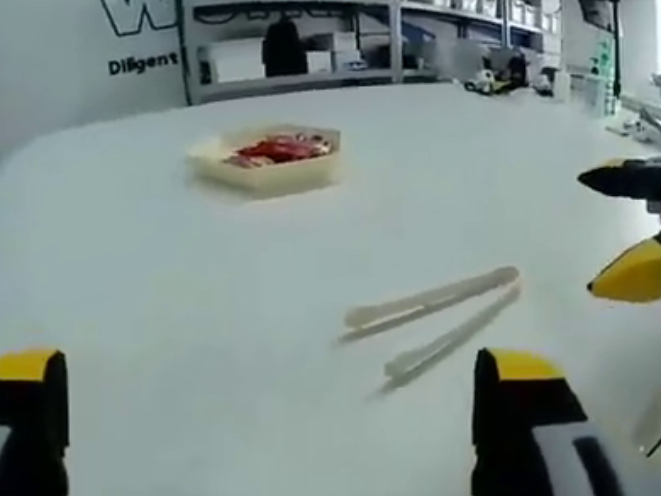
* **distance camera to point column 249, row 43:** 81 inches.
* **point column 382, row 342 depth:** 9 inches.
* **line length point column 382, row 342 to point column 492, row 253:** 6 inches.
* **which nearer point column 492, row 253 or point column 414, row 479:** Point column 414, row 479.
